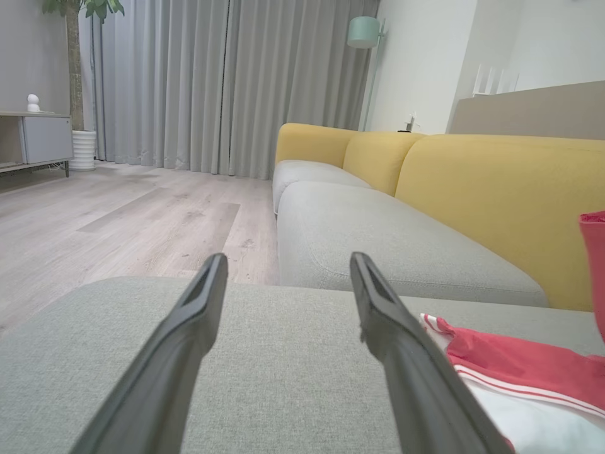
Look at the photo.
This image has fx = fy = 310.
Relative to the camera, the yellow backrest located at (515, 183) sits at a depth of 0.89 m.
For the spot at (401, 48) versus the spot at (100, 64), closer to the camera is the spot at (401, 48).
The spot at (244, 106) sits 3.47 m from the camera.
From the lens, the spot at (266, 159) is about 3.66 m away.
Along the camera's viewing axis, the spot at (334, 18) is 3.35 m out.
Going straight from the spot at (334, 18) to the yellow backrest located at (515, 183) covers 3.25 m.
The spot at (248, 50) appears at a camera distance of 3.31 m.
